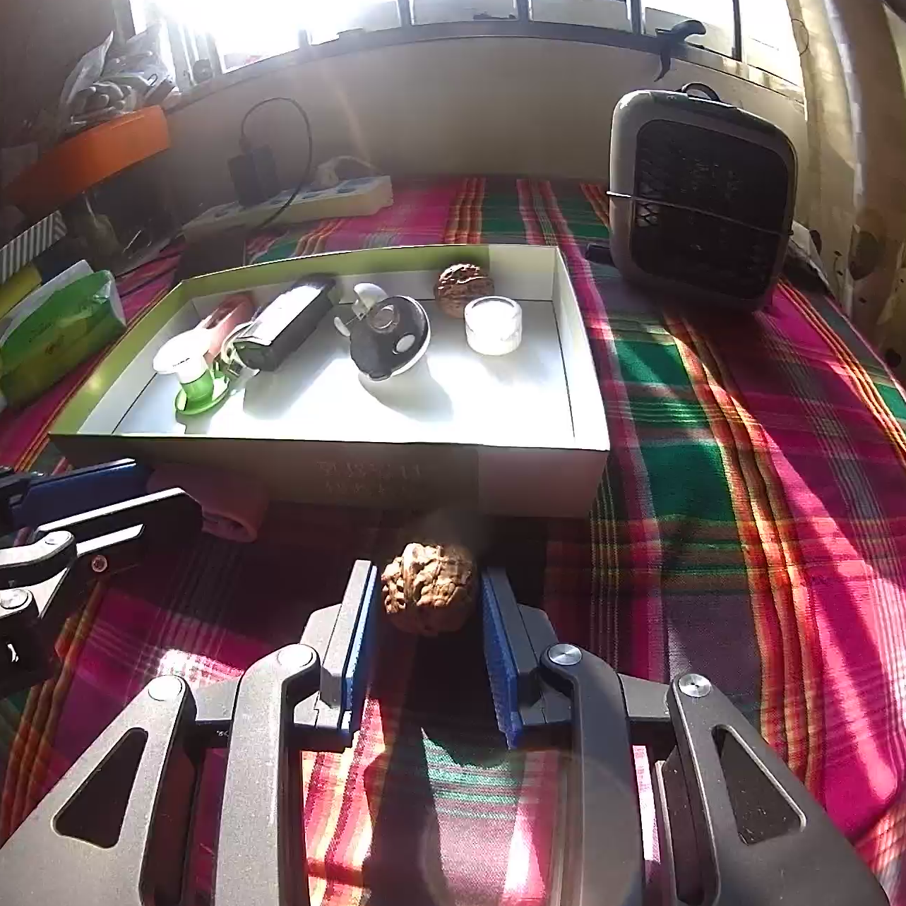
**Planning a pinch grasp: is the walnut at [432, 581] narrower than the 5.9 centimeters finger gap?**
Yes.

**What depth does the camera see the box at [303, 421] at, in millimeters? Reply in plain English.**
The box at [303, 421] sits 186 millimeters from the camera.

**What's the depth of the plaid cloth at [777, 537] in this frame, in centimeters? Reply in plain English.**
The plaid cloth at [777, 537] has a depth from the camera of 12.3 centimeters.

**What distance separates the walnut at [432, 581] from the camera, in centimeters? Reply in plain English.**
From the lens, the walnut at [432, 581] is about 10.7 centimeters away.

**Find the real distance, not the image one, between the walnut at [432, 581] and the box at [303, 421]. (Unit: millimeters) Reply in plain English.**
Between the walnut at [432, 581] and the box at [303, 421], the distance is 108 millimeters.

